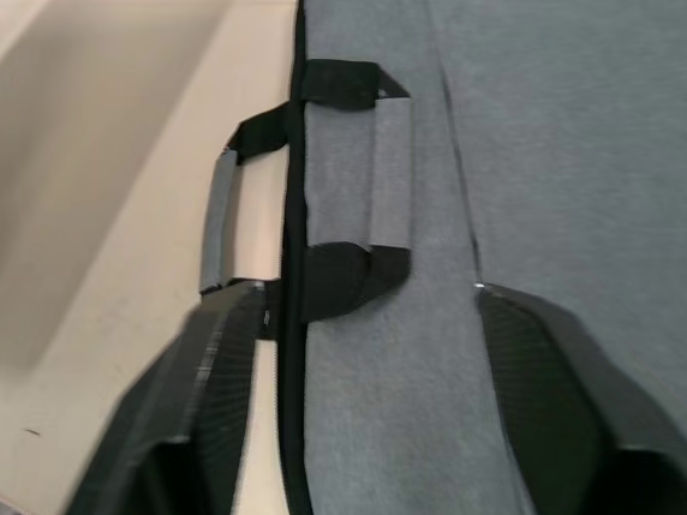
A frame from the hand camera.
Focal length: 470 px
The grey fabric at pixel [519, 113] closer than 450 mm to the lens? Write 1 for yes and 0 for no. 1
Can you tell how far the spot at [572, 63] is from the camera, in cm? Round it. 25 cm
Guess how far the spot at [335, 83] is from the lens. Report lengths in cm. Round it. 27 cm
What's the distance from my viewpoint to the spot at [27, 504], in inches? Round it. 8 in
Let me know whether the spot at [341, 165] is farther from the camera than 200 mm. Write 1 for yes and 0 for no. 1
